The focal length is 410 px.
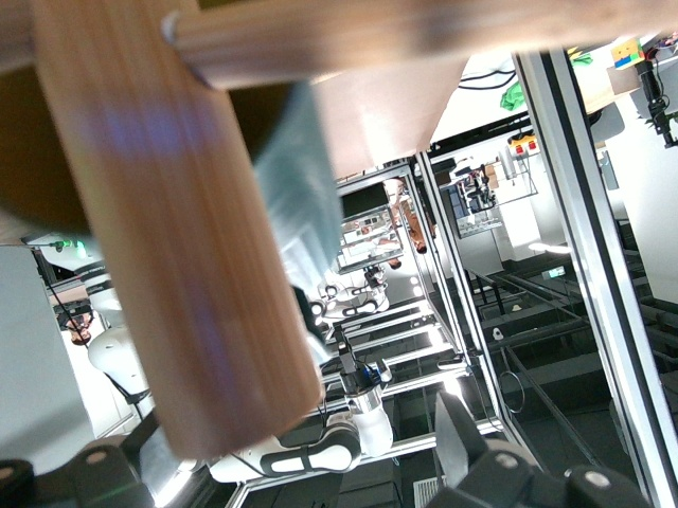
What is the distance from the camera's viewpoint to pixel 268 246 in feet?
0.257

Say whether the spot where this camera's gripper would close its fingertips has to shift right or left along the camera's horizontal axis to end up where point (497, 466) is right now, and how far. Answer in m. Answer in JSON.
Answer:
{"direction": "right", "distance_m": 0.049}

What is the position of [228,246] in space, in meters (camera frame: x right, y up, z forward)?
(-0.020, 0.002, 0.072)

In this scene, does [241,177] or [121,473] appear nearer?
[241,177]

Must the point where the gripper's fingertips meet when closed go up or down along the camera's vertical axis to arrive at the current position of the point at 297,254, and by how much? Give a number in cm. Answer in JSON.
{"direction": "up", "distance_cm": 6.4}

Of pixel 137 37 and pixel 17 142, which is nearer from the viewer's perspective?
pixel 137 37

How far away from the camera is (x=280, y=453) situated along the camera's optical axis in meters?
1.038

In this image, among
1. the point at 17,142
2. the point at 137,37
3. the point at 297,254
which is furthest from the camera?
the point at 297,254

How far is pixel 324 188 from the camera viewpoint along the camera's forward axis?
0.150 meters

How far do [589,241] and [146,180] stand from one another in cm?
49.3

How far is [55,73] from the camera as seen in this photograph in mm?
67

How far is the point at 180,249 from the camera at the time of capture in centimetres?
6.9

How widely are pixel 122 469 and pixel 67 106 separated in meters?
0.083

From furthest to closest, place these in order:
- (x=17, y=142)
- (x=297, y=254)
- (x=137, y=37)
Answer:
(x=297, y=254) → (x=17, y=142) → (x=137, y=37)

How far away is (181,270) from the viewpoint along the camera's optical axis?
7.0 cm

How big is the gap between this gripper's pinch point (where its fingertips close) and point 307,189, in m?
0.089

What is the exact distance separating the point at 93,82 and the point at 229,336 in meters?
0.047

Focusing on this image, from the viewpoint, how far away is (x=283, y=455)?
1.032 metres

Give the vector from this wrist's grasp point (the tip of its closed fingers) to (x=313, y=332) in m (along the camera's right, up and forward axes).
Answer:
(-0.006, 0.021, 0.066)

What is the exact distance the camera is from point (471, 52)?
86 mm

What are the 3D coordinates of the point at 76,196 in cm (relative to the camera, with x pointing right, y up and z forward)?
(-6.3, 1.5, 9.7)

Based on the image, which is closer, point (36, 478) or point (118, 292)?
point (118, 292)

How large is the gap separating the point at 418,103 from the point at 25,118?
100.6cm

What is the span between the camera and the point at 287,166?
129mm

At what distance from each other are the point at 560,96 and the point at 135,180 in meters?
0.500

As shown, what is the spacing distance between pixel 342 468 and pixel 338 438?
67mm

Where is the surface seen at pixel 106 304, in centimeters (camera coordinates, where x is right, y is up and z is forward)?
(-62.7, -12.2, 108.3)
